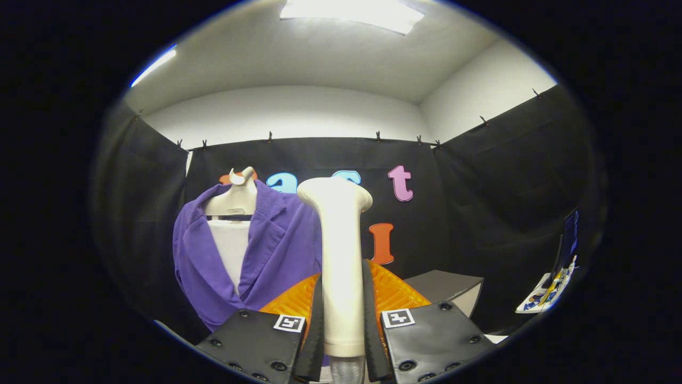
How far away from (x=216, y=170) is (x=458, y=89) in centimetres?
263.9

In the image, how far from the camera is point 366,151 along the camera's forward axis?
126.6 centimetres

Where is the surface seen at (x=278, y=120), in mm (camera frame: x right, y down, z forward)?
(-715, -944, 1573)

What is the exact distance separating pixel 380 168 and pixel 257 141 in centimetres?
96.2

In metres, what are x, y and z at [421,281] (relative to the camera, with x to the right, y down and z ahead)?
(0.355, 0.448, 0.677)

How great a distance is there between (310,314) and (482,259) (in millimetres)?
1462

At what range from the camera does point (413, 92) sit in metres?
1.936

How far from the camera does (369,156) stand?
4.107ft

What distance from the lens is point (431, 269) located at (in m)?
1.107

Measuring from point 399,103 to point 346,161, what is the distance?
5.944 feet

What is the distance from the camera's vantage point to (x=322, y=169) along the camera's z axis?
3.763ft

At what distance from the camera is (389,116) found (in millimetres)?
1991

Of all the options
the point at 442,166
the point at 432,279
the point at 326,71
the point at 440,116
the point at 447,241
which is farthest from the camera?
the point at 440,116

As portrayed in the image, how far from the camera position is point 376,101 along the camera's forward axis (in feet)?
6.639

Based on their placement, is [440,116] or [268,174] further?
[440,116]

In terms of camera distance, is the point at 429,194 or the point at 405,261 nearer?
the point at 405,261

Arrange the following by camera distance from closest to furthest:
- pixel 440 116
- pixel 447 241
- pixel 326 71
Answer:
pixel 447 241 < pixel 326 71 < pixel 440 116

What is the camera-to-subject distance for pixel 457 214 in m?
1.220

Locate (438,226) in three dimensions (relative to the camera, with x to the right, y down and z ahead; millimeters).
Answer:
(709, 244, 1196)

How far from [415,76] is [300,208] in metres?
2.403

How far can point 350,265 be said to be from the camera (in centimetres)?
11.4

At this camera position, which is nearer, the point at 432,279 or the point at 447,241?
the point at 432,279

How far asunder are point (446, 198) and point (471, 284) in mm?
982
